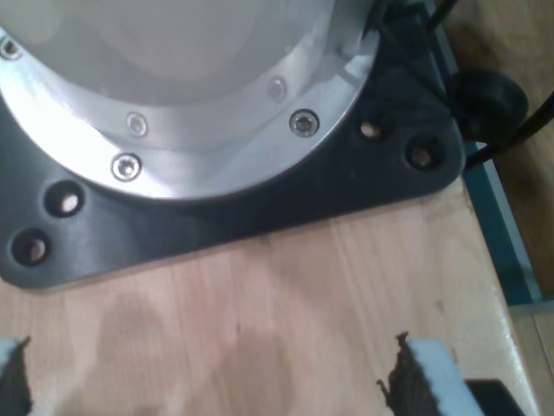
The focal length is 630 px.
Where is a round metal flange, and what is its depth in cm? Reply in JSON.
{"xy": [210, 167], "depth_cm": 18.5}
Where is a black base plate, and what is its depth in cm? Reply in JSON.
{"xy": [118, 231], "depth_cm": 19.4}
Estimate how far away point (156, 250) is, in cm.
19.2
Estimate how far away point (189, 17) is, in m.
0.115
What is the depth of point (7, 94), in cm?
19.4
